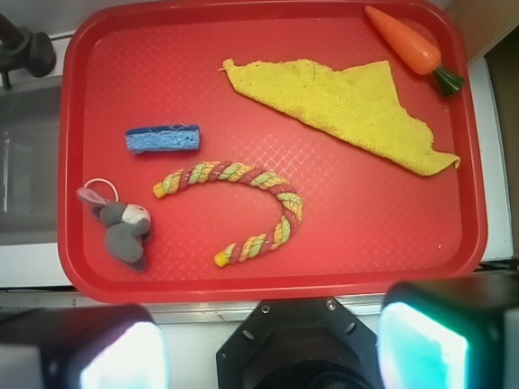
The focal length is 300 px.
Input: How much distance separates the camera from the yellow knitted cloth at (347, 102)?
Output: About 29.3 centimeters from the camera.
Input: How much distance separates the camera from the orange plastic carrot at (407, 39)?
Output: About 29.2 centimeters from the camera.
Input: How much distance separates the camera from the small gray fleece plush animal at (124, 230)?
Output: About 25.4 centimeters from the camera.
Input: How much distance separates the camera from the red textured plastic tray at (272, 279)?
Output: About 28.8 centimeters from the camera.
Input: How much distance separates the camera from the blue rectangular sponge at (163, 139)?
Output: About 26.9 centimeters from the camera.
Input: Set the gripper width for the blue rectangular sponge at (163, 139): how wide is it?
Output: That'd be about 2.3 centimeters.
